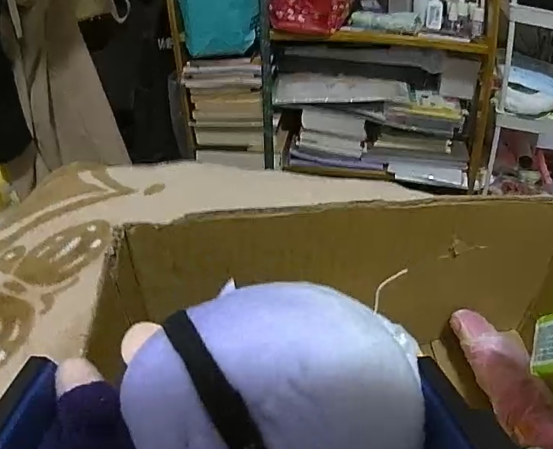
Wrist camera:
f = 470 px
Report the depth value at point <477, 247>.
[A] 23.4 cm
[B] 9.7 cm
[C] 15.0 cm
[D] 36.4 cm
A
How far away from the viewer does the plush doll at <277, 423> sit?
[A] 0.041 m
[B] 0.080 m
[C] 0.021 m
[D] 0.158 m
B
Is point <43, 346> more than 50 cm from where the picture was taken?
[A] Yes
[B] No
B
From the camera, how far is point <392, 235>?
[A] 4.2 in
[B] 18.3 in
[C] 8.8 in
C
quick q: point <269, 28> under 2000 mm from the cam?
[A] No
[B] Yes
B
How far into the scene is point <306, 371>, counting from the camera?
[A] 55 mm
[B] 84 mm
B
